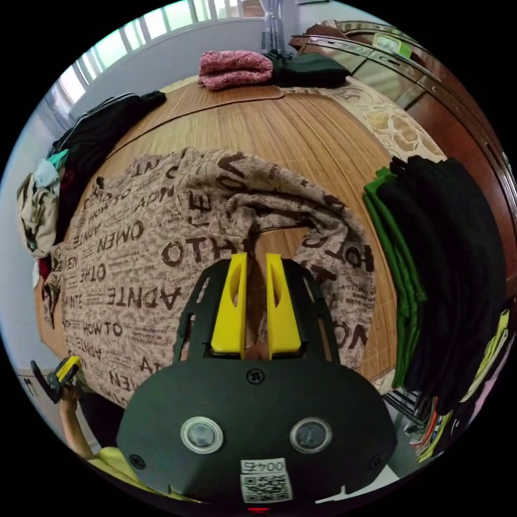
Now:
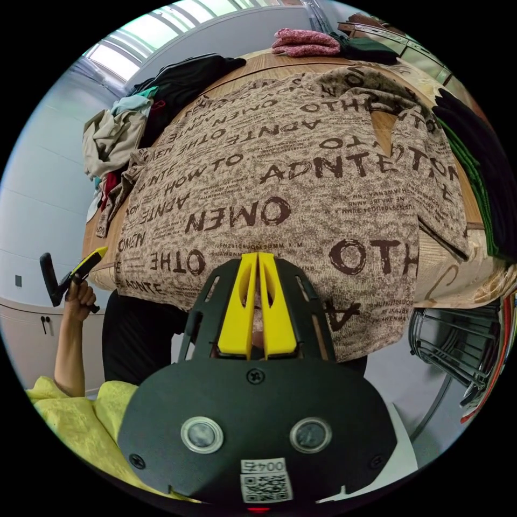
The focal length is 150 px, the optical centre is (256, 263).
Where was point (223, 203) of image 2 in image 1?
[125, 374]
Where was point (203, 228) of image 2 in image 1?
[120, 386]
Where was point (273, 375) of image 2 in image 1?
on the gripper
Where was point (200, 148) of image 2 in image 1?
[93, 290]
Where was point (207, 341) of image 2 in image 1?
on the gripper
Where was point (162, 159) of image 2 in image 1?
[72, 272]
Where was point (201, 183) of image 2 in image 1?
[104, 343]
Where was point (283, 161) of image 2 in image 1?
[149, 355]
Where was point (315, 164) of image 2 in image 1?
hidden
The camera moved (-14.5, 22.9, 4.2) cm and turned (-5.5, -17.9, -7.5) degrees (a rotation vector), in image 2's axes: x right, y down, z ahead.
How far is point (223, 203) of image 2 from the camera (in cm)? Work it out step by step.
Same point in image 1: (125, 374)
Lens distortion: too large to triangulate
Depth ≈ 19.5 cm
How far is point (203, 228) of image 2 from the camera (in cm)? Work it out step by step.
Same point in image 1: (120, 386)
Lens distortion: too large to triangulate
Depth ≈ 20.0 cm
